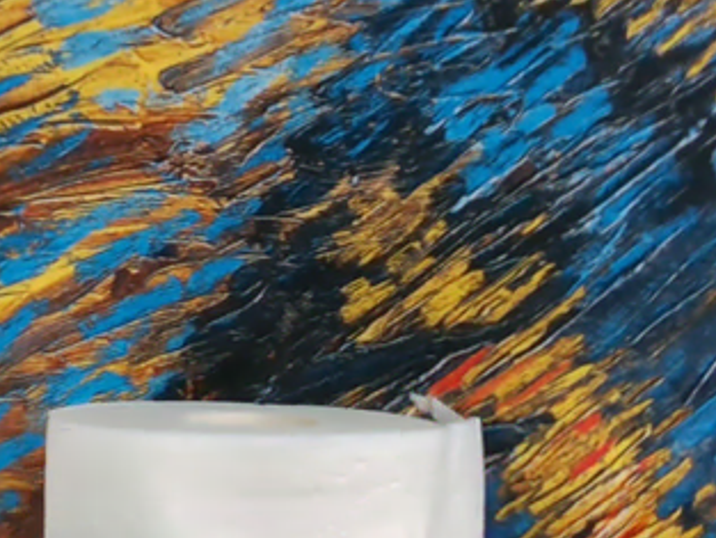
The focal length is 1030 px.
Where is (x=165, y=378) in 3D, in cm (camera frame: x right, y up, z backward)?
(-6.4, -3.6, -33.8)

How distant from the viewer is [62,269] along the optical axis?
33.6 cm

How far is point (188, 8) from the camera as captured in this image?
0.35 meters

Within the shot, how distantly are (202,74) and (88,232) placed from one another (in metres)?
0.07

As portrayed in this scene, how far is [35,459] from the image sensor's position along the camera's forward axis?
0.33 metres

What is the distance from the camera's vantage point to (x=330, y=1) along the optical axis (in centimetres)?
35.2

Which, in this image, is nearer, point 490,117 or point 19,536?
point 19,536

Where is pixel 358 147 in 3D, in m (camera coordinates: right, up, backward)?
(0.000, 0.041, -0.351)

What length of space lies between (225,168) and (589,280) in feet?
0.42

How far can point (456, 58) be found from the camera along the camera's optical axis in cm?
35.6

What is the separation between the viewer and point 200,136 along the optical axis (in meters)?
0.34

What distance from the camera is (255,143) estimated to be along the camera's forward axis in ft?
1.14

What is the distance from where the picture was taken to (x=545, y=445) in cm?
35.5

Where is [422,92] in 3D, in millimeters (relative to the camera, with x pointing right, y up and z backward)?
(21, 59, -354)

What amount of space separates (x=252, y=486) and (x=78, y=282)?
0.13 m

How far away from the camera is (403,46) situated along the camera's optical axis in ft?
1.16

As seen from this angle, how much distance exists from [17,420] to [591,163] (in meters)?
0.21

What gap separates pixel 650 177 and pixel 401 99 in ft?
0.29

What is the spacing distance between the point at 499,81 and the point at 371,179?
0.05 m
